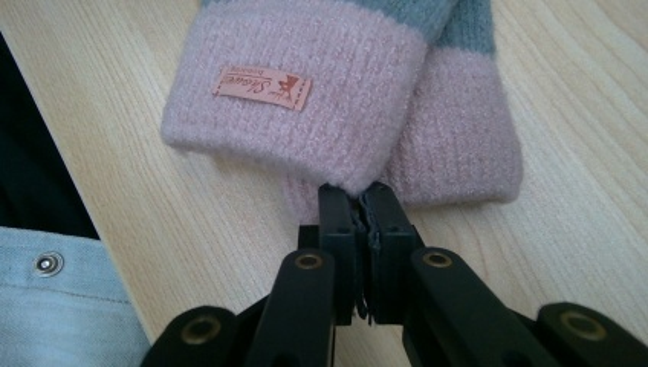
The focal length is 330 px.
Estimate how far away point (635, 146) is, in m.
0.12
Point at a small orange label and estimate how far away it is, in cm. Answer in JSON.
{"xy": [268, 86], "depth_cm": 10.8}
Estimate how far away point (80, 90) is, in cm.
14.3
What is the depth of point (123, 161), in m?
0.14
